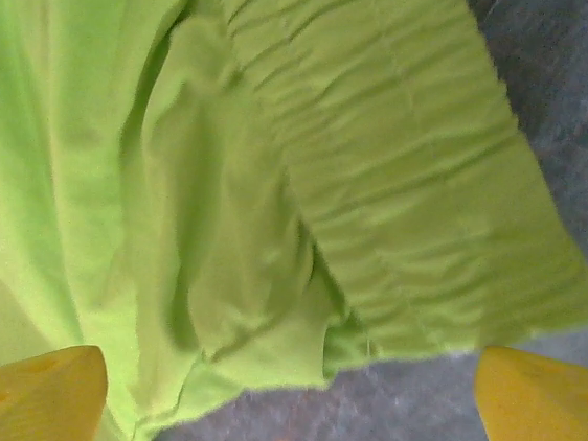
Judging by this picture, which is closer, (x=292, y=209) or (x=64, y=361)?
(x=64, y=361)

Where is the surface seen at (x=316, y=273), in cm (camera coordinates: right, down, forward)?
(0.6, 1.4, 11.1)

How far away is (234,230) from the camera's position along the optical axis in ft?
0.370

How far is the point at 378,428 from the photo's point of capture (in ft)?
0.580

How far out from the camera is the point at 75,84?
136 mm

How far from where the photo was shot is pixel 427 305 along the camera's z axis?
97mm

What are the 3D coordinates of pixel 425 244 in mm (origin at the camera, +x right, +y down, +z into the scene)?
(30, 5, 92)

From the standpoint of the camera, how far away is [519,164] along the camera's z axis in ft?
0.278

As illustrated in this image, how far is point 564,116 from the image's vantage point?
98 millimetres

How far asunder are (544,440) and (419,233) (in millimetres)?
44

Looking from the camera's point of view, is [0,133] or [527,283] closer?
[527,283]

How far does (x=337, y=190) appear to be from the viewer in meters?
0.097

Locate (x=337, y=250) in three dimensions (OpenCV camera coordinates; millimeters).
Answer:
(11, 7, 101)

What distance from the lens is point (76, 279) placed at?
0.164 m

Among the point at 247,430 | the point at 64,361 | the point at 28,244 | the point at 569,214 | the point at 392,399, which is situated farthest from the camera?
the point at 247,430

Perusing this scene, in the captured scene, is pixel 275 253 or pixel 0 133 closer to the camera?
pixel 275 253

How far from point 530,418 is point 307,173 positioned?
6.7cm

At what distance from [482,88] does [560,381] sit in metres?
0.057

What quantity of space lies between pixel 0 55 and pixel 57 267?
101mm

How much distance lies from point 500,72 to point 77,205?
146mm

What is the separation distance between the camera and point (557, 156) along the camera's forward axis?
0.102 meters

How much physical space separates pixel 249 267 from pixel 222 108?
0.045 metres

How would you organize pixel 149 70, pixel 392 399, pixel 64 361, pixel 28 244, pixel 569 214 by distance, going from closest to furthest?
pixel 64 361 < pixel 569 214 < pixel 149 70 < pixel 392 399 < pixel 28 244
